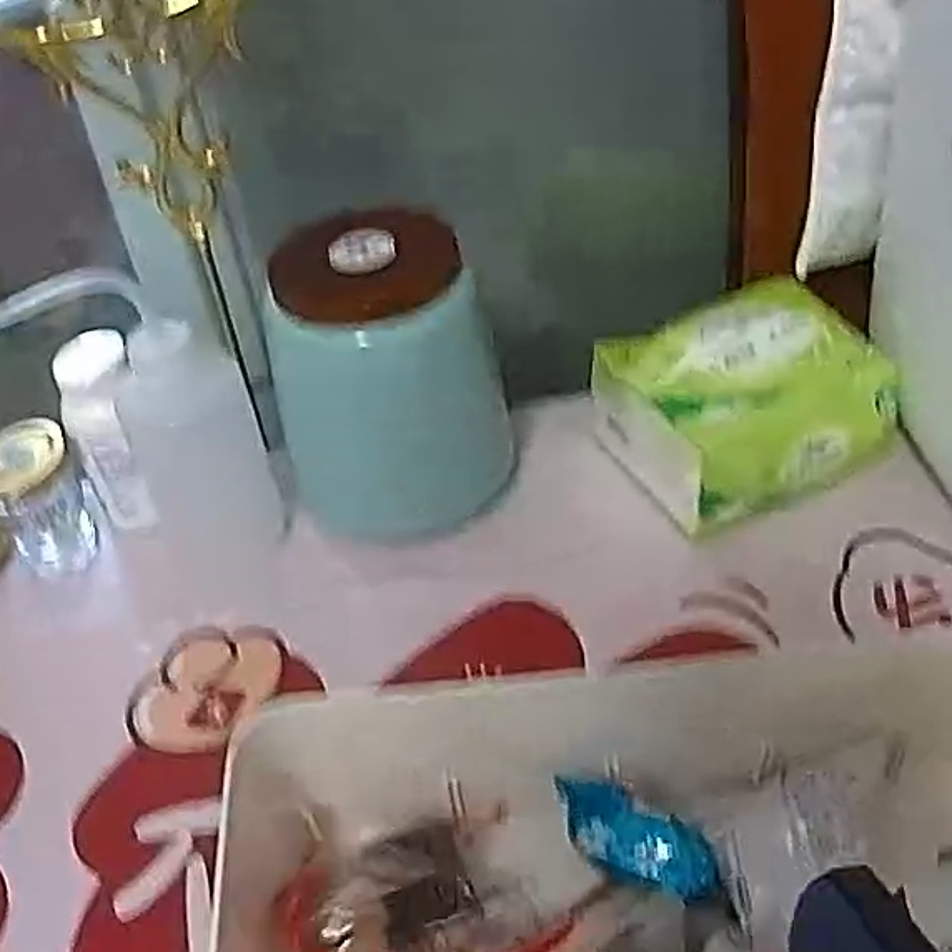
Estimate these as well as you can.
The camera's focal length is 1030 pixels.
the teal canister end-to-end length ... 0.155 metres
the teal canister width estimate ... 0.098 metres
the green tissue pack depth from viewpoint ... 0.427 metres
